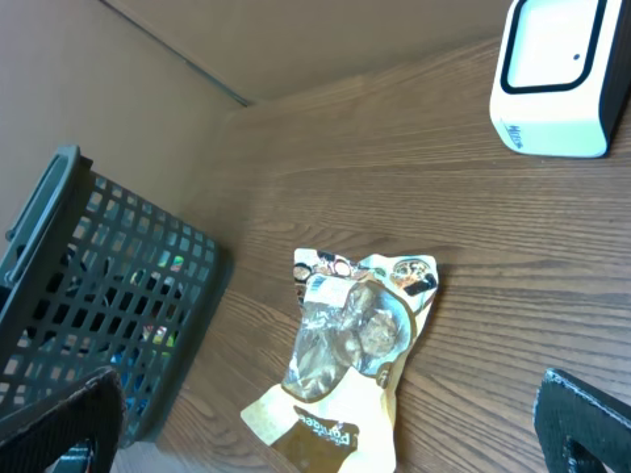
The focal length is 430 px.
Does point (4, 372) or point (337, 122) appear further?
point (337, 122)

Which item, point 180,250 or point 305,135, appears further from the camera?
point 305,135

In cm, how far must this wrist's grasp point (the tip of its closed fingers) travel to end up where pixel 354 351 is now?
29.8

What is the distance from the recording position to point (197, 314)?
0.677 m

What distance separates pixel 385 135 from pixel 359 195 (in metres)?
0.085

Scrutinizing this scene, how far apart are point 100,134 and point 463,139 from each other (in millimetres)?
799

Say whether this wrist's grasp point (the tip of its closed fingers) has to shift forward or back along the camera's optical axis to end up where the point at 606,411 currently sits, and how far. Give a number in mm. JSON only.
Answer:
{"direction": "back", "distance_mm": 25}

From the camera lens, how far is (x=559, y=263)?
0.330 m

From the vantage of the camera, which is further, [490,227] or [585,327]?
[490,227]

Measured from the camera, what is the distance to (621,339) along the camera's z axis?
280mm

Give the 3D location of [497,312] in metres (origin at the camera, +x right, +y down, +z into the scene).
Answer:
(0.152, 0.063, 0.351)

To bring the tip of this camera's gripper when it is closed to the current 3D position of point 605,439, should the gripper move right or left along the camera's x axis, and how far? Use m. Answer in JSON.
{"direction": "right", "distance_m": 0.047}

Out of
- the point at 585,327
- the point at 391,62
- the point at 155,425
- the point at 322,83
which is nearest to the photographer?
the point at 585,327

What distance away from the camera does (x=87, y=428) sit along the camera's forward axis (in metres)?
0.083

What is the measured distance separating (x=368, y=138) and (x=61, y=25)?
713 millimetres

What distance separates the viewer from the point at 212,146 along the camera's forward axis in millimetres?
1009

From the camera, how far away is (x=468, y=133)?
45.0 cm

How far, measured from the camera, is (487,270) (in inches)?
14.70

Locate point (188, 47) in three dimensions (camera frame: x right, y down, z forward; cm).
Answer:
(-25.8, -38.5, 87.3)

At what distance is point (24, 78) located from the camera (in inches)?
33.10

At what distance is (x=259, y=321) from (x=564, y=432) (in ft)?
1.754

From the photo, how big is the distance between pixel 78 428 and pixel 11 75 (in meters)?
0.984

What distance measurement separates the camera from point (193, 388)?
651mm

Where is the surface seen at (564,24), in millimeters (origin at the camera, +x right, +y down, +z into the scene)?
(191, -162, 317)

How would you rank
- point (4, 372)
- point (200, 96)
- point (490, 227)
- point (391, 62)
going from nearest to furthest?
point (490, 227), point (4, 372), point (391, 62), point (200, 96)

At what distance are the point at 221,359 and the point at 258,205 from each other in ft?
0.842

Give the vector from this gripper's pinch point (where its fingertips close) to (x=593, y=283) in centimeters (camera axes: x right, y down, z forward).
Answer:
(20.2, 0.0, 21.1)
